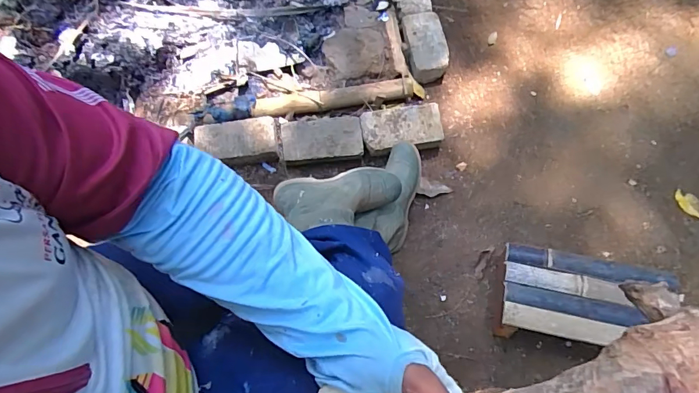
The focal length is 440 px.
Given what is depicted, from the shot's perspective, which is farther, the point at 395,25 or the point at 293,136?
the point at 395,25

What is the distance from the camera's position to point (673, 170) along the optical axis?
3.798ft

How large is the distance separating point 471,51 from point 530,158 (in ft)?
1.39

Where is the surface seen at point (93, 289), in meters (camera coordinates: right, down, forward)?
(-0.184, 0.067, 0.315)

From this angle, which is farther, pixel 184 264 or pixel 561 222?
pixel 561 222

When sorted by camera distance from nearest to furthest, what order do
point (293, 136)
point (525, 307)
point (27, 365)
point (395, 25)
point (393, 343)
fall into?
1. point (27, 365)
2. point (393, 343)
3. point (525, 307)
4. point (293, 136)
5. point (395, 25)

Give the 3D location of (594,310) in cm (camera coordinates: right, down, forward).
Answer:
(49.1, 22.8, 87.5)

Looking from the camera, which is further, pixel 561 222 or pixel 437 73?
pixel 437 73

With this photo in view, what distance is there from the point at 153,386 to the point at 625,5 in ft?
5.54

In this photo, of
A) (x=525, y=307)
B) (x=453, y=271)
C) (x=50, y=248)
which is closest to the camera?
(x=50, y=248)

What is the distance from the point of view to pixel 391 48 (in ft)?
4.21

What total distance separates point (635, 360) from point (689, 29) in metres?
1.43

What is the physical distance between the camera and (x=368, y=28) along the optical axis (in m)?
1.32

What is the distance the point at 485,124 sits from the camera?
4.076 ft

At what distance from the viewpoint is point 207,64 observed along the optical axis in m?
1.31

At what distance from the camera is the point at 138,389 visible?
310 millimetres

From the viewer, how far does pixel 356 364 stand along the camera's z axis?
0.32 metres

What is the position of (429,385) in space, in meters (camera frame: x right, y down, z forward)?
(0.058, 0.137, 0.317)

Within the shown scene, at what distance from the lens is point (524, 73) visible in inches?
52.45

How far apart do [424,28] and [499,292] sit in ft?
2.62

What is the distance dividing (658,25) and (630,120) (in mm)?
386

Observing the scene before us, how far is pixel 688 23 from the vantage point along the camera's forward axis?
1.36 m

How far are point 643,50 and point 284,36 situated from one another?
109.0 cm
